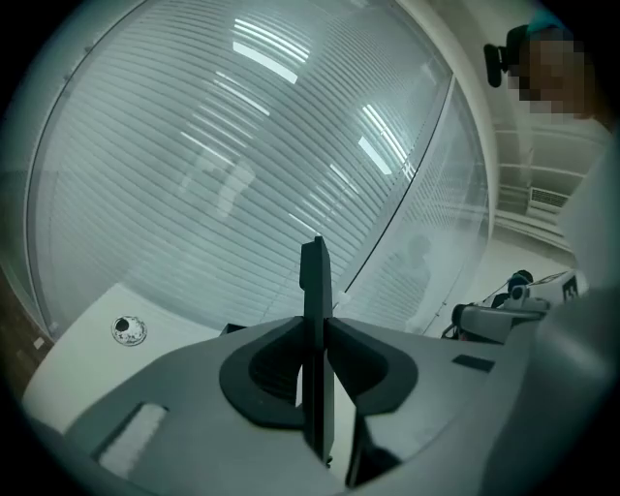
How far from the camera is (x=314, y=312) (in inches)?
4.31

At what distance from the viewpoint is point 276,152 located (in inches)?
10.11

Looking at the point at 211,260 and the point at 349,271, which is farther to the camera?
the point at 349,271

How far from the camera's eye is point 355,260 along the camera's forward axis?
0.421 metres

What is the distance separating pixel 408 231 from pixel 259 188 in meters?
0.497

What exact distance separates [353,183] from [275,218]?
21.2 centimetres

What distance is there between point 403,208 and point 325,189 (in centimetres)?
24.5

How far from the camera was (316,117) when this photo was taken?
0.848 ft

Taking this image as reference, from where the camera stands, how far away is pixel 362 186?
0.358 meters

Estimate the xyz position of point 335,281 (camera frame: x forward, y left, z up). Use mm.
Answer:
(419, -74, -101)

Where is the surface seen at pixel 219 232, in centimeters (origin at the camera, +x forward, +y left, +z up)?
(26.2, 18.0, 2.8)

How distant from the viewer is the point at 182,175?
201 millimetres

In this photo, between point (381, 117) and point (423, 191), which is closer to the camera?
point (381, 117)

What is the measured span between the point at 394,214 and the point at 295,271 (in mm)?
319

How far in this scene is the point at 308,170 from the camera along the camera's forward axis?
29.5 cm

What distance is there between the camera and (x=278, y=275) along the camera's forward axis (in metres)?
0.345

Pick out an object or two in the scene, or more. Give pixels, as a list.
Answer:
- thin black handset (315, 275)
